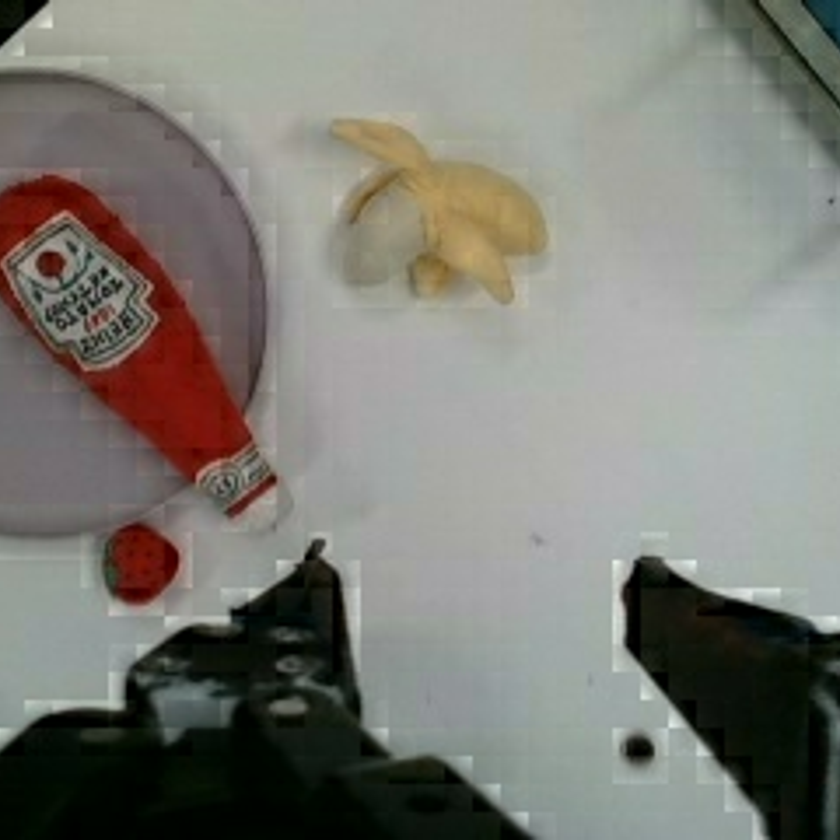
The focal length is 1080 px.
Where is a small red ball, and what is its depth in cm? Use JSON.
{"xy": [141, 561], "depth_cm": 55.9}
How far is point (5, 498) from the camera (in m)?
0.552
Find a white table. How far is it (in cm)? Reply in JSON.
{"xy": [498, 435], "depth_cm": 56.8}
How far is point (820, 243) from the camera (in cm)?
57.1
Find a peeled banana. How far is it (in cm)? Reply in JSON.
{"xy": [439, 225], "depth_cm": 55.2}
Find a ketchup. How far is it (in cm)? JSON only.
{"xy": [117, 344], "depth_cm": 51.9}
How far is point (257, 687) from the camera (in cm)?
11.6
